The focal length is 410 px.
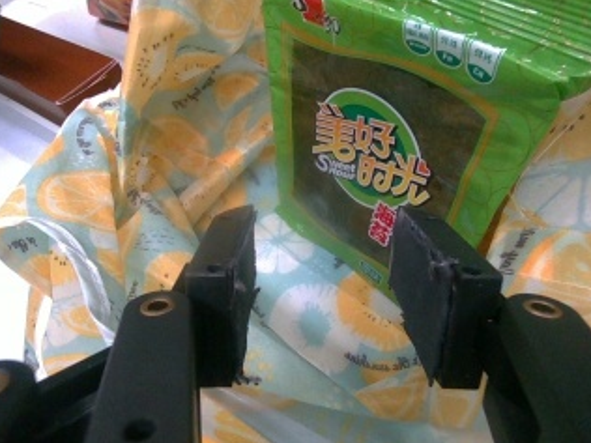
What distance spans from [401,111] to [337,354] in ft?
0.376

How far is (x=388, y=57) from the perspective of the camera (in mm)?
122

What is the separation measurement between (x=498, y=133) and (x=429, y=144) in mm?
25

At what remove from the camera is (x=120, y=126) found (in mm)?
191

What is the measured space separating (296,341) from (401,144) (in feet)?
0.350

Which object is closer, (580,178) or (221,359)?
(221,359)

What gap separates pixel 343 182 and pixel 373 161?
0.023 meters

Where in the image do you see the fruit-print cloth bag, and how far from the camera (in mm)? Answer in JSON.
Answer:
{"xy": [120, 174], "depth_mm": 189}

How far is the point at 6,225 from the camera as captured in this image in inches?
5.30

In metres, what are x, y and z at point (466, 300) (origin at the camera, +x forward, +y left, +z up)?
(0.073, -0.030, -0.014)

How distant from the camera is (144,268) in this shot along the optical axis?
155 millimetres

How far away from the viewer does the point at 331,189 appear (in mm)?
185

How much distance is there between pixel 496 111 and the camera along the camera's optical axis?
0.104 m

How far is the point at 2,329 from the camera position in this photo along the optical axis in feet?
0.703

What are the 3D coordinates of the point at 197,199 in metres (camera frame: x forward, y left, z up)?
(0.226, 0.055, 0.013)

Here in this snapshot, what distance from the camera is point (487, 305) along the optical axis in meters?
0.073

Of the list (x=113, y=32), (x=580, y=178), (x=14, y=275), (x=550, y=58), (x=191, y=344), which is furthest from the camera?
(x=113, y=32)

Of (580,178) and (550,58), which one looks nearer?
(550,58)

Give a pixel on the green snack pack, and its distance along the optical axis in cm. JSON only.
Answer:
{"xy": [393, 118], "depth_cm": 13.6}
